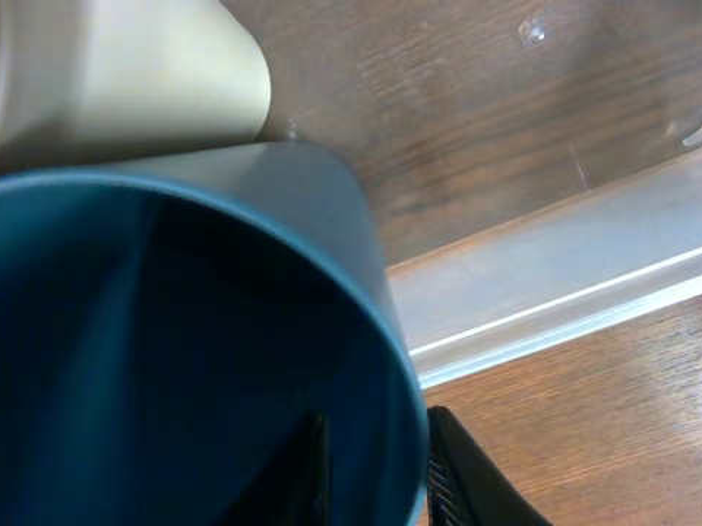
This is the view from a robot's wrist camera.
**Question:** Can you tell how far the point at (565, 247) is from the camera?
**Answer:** 22.6 centimetres.

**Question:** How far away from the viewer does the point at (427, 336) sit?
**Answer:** 24.8 centimetres.

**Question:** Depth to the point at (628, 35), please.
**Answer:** 20.2 centimetres.

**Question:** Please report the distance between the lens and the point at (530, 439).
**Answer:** 25.6 centimetres.

